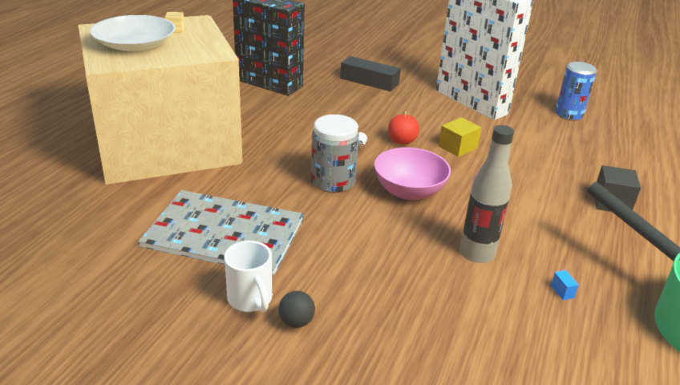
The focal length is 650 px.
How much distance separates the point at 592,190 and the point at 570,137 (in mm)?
427

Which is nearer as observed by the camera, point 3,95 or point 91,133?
point 91,133

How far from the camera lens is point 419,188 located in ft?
3.737

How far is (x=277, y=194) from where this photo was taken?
1.190 metres

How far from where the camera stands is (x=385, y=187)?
3.864ft

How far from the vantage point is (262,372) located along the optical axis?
0.846 m

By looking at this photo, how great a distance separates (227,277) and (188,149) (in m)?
0.375

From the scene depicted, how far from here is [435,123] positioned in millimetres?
1459

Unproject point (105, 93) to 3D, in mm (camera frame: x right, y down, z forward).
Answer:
(-399, -168, 1097)

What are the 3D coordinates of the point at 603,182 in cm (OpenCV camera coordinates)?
(48.3, -1.8, 118.3)

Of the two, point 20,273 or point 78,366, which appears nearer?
point 78,366

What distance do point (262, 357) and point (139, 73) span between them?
53.9 cm

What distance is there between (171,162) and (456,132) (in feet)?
1.871

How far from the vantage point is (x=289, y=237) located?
107.0 centimetres

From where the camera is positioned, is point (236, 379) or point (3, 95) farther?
point (3, 95)

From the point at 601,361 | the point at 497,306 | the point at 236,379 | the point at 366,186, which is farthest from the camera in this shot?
the point at 366,186

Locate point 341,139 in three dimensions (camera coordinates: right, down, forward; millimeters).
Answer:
(2, -94, 1139)

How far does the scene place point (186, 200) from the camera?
1143 millimetres

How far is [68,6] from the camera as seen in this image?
1.982 metres

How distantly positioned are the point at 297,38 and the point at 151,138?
0.473 m

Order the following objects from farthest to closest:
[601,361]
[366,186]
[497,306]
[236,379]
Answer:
[366,186]
[497,306]
[601,361]
[236,379]

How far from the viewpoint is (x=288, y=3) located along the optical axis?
4.790 feet

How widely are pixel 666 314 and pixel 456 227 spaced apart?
35.4 cm
